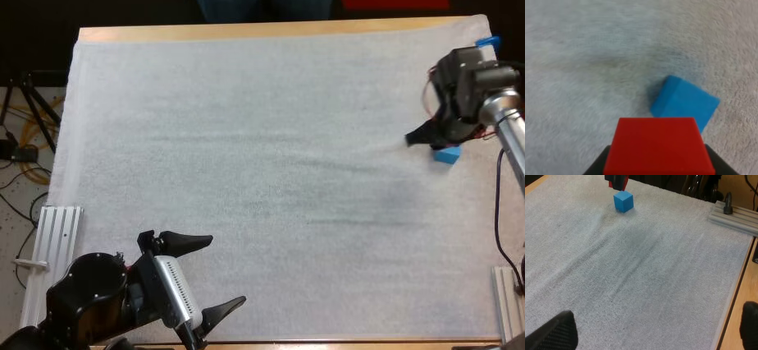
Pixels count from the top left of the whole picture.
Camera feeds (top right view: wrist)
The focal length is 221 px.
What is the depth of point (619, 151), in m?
0.09
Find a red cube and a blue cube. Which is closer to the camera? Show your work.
Red cube: at (659, 145), depth ~ 8.8 cm
Blue cube: at (684, 102), depth ~ 18.4 cm
Comparison: 8.8 < 18.4
Closer to the camera: red cube
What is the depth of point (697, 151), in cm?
8.4
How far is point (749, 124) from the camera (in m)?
0.24
